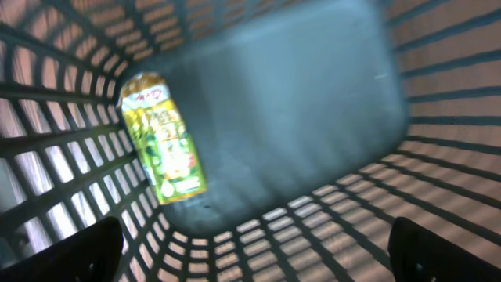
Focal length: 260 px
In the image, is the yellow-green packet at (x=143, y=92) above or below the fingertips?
above
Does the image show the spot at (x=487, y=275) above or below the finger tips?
below
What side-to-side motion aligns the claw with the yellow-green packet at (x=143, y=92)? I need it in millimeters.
left 123
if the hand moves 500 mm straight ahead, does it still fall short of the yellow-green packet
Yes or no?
no
